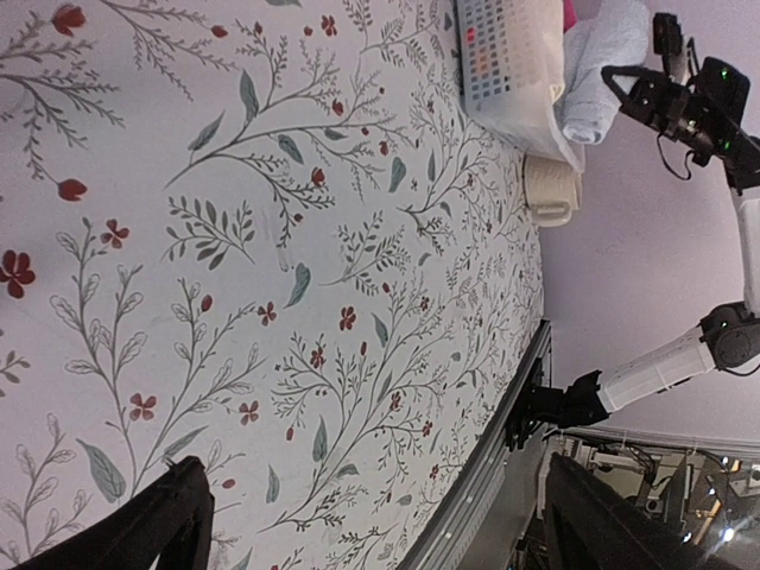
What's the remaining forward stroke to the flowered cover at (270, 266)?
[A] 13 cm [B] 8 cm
[A] 13 cm
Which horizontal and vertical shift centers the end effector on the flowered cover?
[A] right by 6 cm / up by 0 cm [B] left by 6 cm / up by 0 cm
[B] left by 6 cm / up by 0 cm
